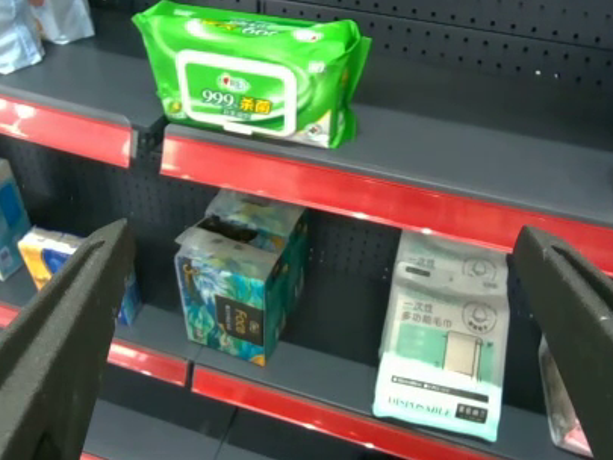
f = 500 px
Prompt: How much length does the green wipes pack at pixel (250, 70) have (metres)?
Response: Probably 0.189 m.

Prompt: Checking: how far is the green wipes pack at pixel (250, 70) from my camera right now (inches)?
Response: About 16.7 in.

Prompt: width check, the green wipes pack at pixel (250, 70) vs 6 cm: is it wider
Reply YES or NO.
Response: YES.

